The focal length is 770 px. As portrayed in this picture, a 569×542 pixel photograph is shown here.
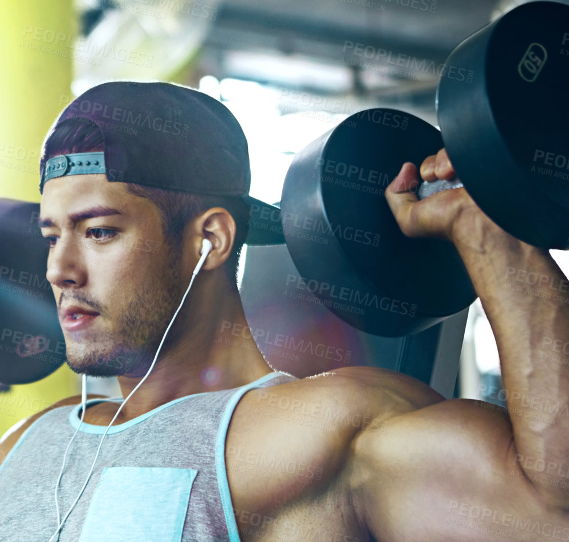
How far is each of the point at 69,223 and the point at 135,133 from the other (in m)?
0.16

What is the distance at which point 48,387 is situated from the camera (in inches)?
60.5

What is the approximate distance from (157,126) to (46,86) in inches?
22.0

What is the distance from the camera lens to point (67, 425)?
116 centimetres

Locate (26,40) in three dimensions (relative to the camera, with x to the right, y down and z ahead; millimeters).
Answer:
(-518, -460, 1532)

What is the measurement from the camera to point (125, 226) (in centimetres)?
108

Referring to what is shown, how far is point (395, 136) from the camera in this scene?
0.94 m

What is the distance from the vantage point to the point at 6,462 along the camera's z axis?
1187mm

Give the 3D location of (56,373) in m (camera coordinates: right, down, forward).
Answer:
(-0.47, 0.21, 1.55)

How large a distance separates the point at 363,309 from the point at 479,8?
158 inches

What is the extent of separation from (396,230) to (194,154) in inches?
13.2

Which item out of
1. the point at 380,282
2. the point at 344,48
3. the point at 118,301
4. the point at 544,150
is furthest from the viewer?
the point at 344,48

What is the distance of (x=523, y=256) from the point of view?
0.77 metres

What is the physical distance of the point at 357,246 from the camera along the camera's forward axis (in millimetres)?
899

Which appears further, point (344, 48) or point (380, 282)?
point (344, 48)

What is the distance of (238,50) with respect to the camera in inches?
206

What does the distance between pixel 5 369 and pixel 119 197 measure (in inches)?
15.9

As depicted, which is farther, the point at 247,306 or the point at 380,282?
the point at 247,306

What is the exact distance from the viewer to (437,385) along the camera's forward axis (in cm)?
101

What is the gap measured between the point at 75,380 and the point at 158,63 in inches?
31.2

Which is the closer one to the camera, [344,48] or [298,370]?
[298,370]

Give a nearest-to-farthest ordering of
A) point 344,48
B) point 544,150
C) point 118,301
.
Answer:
point 544,150 < point 118,301 < point 344,48

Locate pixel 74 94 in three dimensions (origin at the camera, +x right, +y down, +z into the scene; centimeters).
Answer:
(-44, -37, 160)
